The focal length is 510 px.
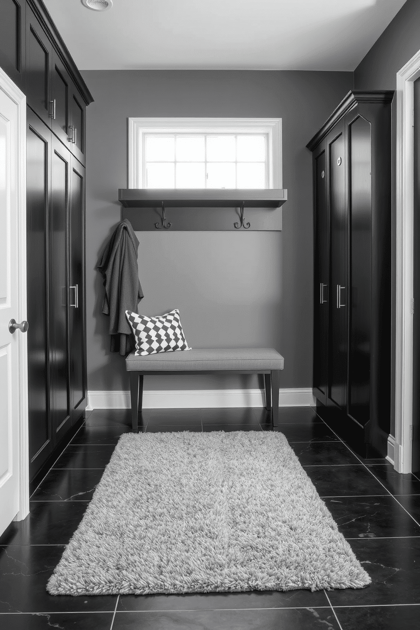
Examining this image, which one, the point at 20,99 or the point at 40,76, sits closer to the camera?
the point at 20,99

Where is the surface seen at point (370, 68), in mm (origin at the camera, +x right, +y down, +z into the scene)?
(1155, -1773, 3680)

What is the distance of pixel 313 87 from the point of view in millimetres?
4184

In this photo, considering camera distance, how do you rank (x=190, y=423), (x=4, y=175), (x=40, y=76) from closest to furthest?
(x=4, y=175), (x=40, y=76), (x=190, y=423)

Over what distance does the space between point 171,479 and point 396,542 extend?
1.13 meters

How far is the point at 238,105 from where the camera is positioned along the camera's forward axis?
4.17 meters

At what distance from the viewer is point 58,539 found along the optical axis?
2080 mm

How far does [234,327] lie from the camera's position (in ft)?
13.9

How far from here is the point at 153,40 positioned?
3.61 metres

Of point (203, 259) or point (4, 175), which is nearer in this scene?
point (4, 175)

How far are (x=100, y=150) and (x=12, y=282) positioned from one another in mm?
2271

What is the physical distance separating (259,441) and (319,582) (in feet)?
5.18

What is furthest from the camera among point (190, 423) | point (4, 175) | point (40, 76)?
point (190, 423)

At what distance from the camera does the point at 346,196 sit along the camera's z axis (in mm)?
3275

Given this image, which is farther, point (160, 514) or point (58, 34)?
point (58, 34)

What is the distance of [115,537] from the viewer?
2035 mm

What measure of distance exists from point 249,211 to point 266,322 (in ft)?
3.03

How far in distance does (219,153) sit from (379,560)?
3.30 meters

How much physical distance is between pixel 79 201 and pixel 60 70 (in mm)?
970

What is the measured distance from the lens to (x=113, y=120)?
13.6 feet

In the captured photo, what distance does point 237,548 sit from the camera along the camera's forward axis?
6.37 feet

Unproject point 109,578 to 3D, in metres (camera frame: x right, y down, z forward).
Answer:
(-0.34, 0.90, 1.75)

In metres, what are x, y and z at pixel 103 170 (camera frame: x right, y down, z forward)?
(-0.86, -1.17, 4.14)
